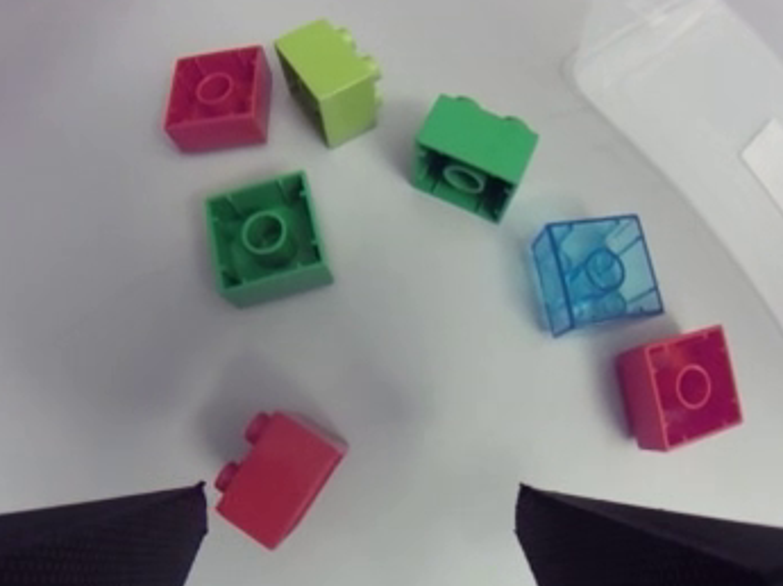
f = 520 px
Q: How broad is the loose red brick in mm? Number only.
A: 22
